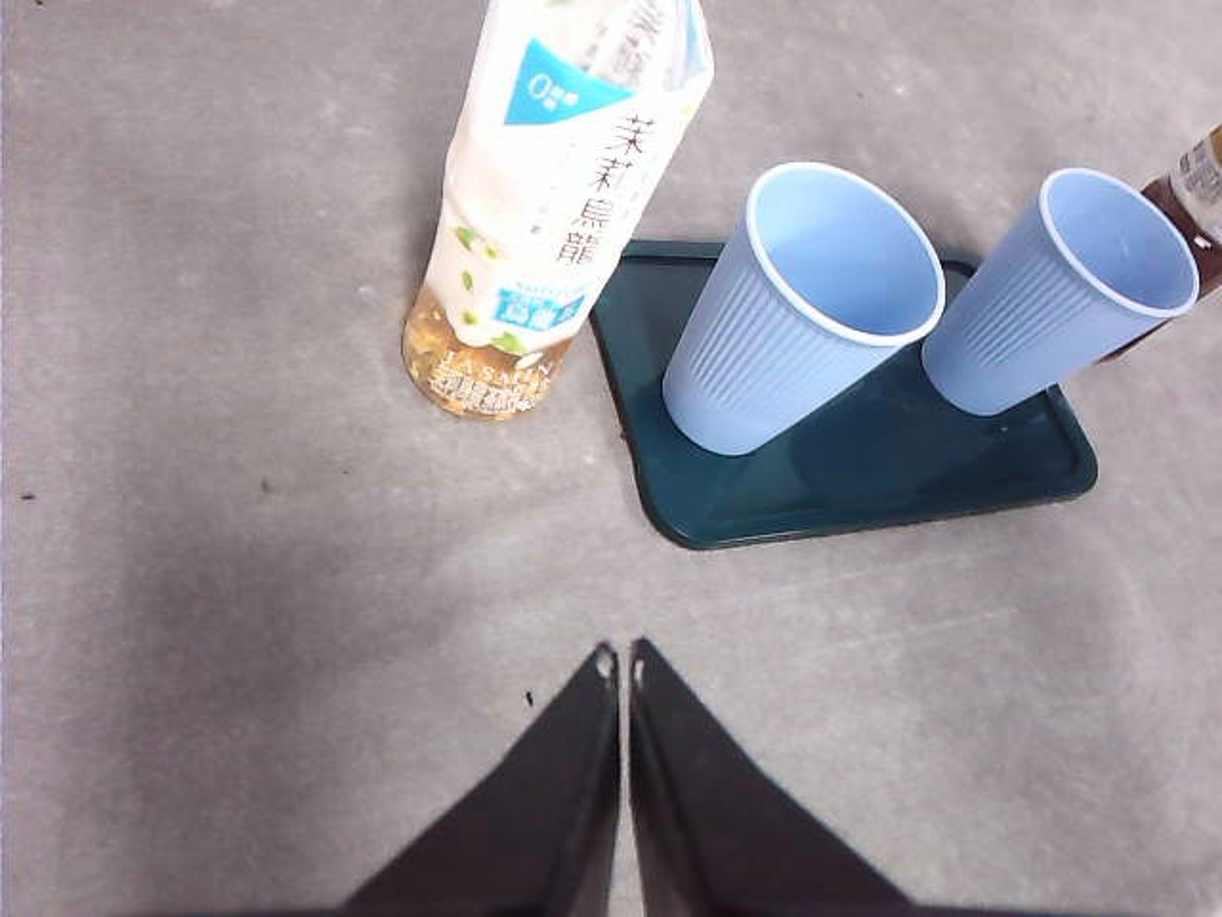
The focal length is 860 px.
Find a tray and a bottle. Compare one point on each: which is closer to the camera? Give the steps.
Tray: at (888, 457), depth ≈ 42.2 cm
Bottle: at (587, 90), depth ≈ 22.5 cm
Depths: 22.5 < 42.2
Closer to the camera: bottle
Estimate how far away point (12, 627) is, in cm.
27.1
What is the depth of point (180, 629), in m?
0.287
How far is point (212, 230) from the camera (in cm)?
35.9
